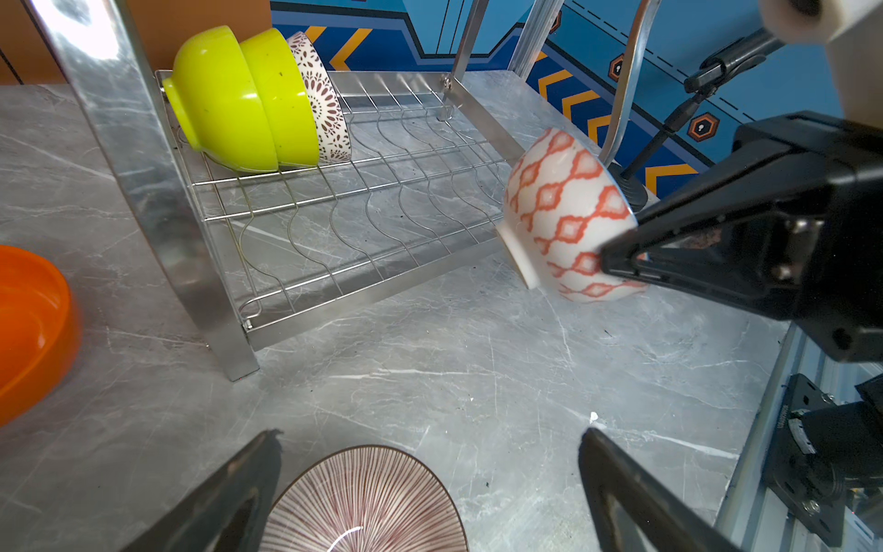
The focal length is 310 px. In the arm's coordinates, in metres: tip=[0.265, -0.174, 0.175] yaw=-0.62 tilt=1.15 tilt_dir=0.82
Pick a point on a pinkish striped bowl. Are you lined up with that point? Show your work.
Pinkish striped bowl: pixel (367, 502)
Going straight down, the gripper lands at: (373, 488)
Gap right in the image ≈ -0.003 m
Gap up in the image ≈ -0.007 m
Image right, in the arm's axes = (cos(yaw), sin(yaw)) = (cos(-0.62), sin(-0.62)) = (0.814, -0.581)
Image up, in the arm's axes = (-sin(yaw), cos(yaw)) = (0.581, 0.814)
Move = gap right × image right + gap up × image up = -0.003 × (0.814, -0.581) + (-0.007) × (0.581, 0.814) = (-0.007, -0.004) m
New position = tip + move = (0.265, -0.174) + (-0.007, -0.004) = (0.258, -0.178) m
Distance to move = √((-0.007)² + (-0.004)²) = 0.008 m
Lined up (within 0.02 m)? 0.008 < 0.02, so yes
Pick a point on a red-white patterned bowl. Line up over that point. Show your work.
Red-white patterned bowl: pixel (568, 215)
Going straight down, the gripper lands at: (373, 488)
Gap right in the image ≈ 0.071 m
Gap up in the image ≈ 0.105 m
Image right, in the arm's axes = (cos(yaw), sin(yaw)) = (cos(-0.62), sin(-0.62)) = (0.814, -0.581)
Image up, in the arm's axes = (-sin(yaw), cos(yaw)) = (0.581, 0.814)
Move = gap right × image right + gap up × image up = 0.071 × (0.814, -0.581) + 0.105 × (0.581, 0.814) = (0.119, 0.044) m
New position = tip + move = (0.265, -0.174) + (0.119, 0.044) = (0.384, -0.130) m
Distance to move = √(0.119² + 0.044²) = 0.127 m
Lined up before the move (within 0.02 m)? 0.127 ≥ 0.02, so no
